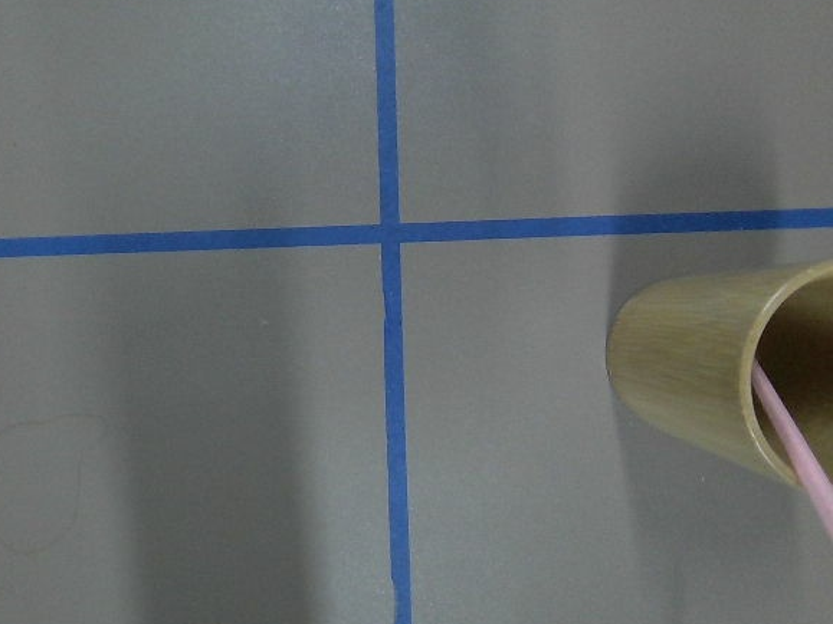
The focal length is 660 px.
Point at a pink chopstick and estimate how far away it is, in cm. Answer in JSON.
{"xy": [809, 470], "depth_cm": 21.2}
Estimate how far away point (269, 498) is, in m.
0.348
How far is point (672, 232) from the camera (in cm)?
34.1
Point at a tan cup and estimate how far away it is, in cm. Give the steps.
Pixel: (686, 338)
Edge pixels: (720, 275), (720, 455)
Span in pixels = 455 - 275 = 180 px
Actual span ≈ 7.2 cm
Depth = focal length * actual span / span in pixels = 660 * 7.2 / 180 = 26.4 cm
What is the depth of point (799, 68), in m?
0.338
